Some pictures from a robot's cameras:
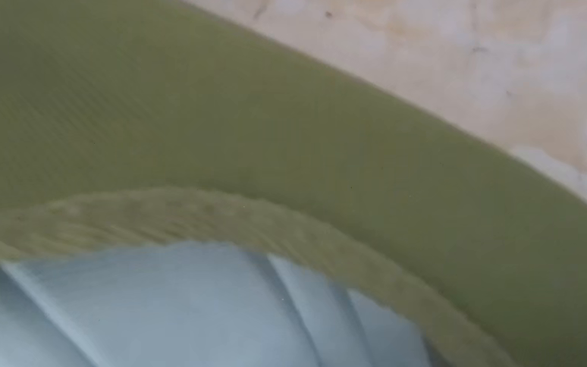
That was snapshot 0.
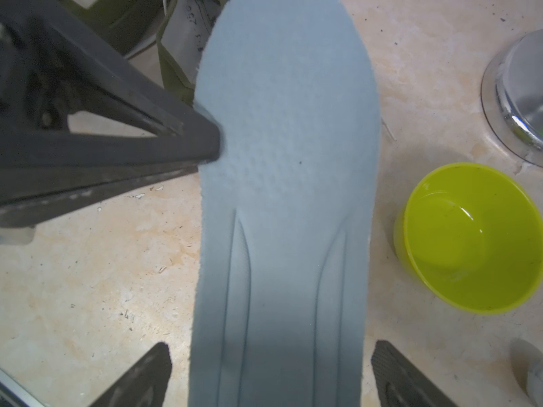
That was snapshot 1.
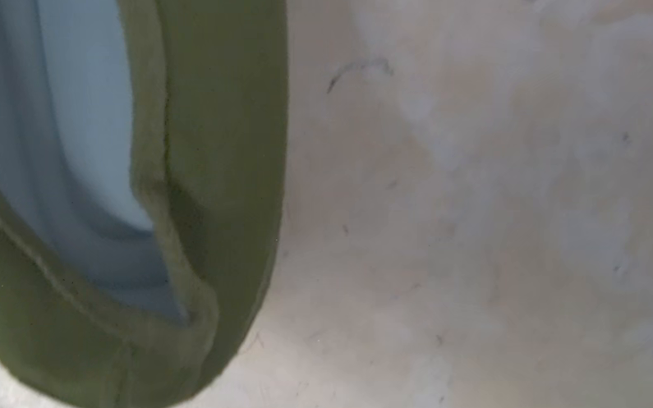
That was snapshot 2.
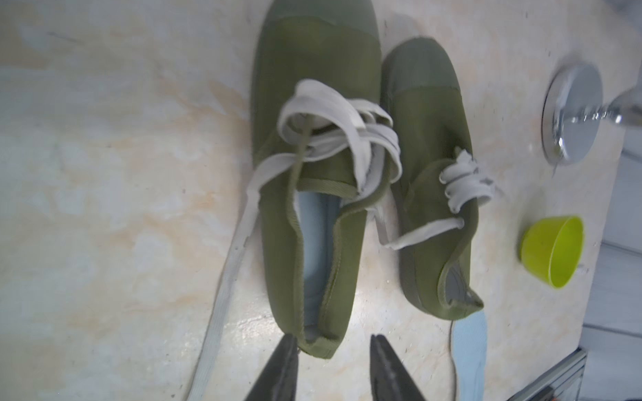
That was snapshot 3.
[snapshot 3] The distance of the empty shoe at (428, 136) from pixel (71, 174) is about 25.6 cm.
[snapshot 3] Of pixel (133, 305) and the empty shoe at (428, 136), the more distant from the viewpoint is the empty shoe at (428, 136).
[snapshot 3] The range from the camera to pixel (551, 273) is 37.0 cm.
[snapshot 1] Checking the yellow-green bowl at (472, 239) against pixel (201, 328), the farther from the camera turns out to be the yellow-green bowl at (472, 239).
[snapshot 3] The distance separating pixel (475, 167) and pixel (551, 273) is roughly 34.2 cm.
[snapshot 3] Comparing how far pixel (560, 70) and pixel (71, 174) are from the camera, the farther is pixel (560, 70).
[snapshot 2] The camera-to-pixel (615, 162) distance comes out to 15.7 cm.
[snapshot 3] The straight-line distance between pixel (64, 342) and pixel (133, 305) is 4.0 cm.
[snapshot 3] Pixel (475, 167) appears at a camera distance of 18.8 cm.
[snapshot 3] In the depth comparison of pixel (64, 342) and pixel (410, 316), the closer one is pixel (64, 342).
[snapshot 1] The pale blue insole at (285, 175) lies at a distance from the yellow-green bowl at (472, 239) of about 22.8 cm.
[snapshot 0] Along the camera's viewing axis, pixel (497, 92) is 12.3 cm out.
